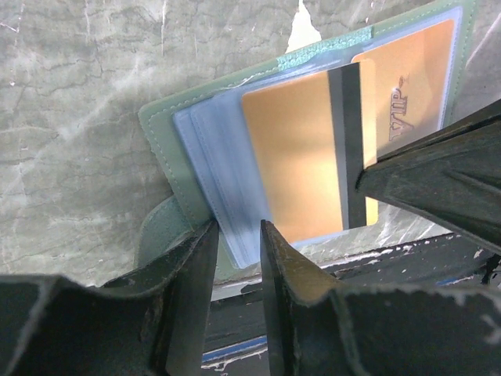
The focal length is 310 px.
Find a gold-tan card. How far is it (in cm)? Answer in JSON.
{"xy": [311, 123], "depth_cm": 13.0}
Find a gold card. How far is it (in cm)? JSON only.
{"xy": [411, 64], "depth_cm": 14.0}
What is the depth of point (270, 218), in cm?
15.3
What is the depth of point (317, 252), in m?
0.198
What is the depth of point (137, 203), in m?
0.133
